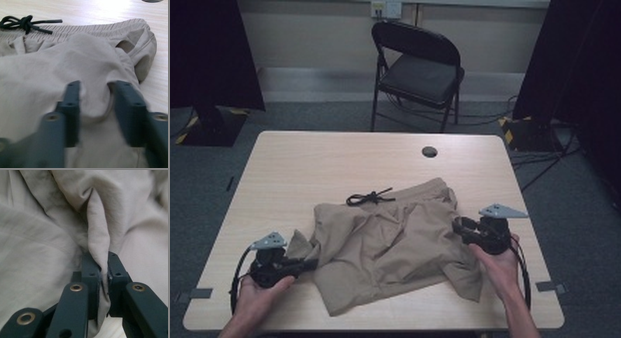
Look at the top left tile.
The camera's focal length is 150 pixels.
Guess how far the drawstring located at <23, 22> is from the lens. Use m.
I'd say 0.265 m.
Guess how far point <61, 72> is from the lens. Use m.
I'd say 0.167 m.
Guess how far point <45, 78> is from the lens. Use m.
I'd say 0.168 m.
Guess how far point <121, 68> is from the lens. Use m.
I'd say 0.155 m.
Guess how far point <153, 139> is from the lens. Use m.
I'd say 0.063 m.
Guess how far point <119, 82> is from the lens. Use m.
I'd say 0.105 m.
